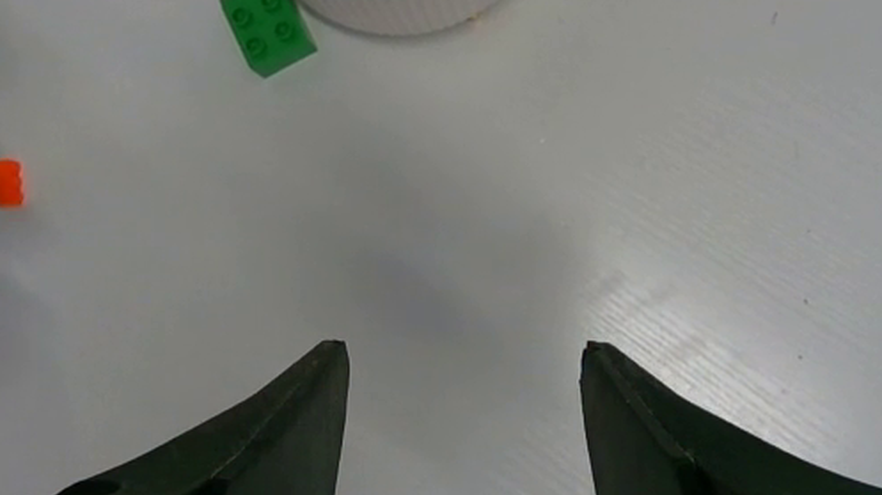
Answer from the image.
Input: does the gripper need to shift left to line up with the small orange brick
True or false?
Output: True
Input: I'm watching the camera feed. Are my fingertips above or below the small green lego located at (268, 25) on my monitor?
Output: Below
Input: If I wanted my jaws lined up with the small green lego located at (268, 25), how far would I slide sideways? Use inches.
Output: Left by 3.8 in
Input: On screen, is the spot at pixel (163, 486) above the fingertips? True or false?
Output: False
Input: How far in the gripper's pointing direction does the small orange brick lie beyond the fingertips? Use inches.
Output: 7.5 in
